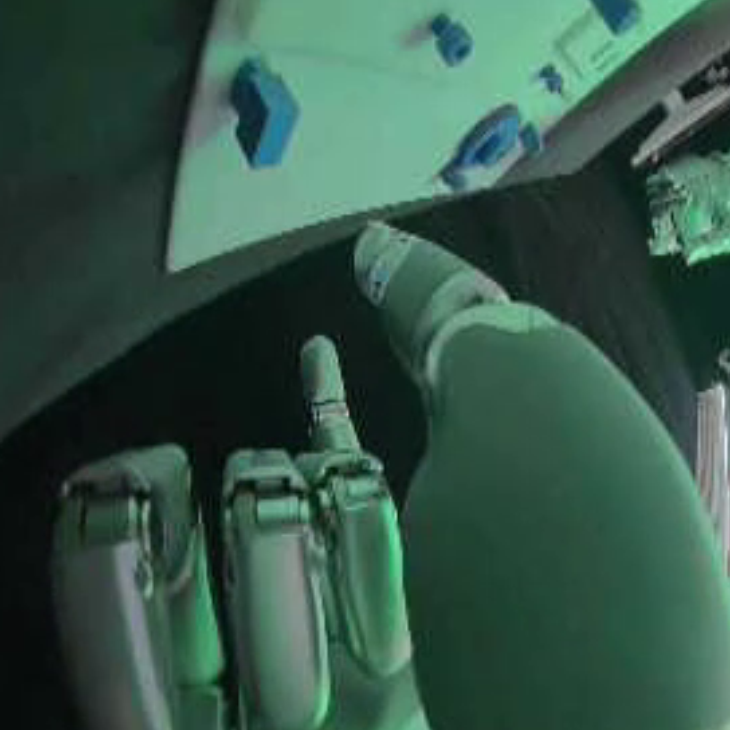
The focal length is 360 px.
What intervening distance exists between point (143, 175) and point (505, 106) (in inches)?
9.65

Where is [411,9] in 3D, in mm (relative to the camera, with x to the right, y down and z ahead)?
(13, -103, 109)

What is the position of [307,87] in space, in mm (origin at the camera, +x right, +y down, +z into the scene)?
(-25, -86, 128)

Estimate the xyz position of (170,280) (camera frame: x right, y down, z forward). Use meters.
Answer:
(-0.109, -0.039, 0.190)

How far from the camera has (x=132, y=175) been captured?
11.9 cm

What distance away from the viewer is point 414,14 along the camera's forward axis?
0.365ft

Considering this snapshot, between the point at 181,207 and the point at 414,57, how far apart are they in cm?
10.9

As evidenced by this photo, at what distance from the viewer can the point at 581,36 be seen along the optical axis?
18.2 cm

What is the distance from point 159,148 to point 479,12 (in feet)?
0.438

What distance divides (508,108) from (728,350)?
321.4 cm

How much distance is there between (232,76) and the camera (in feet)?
0.348

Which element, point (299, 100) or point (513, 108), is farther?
point (513, 108)

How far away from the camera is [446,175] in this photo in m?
0.286

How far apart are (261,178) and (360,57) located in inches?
2.69

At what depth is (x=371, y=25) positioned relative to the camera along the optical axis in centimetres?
10.7

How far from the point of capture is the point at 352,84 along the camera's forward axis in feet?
0.464

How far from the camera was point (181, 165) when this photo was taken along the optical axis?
0.125 meters

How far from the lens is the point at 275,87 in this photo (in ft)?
0.345

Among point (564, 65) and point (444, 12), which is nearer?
point (444, 12)
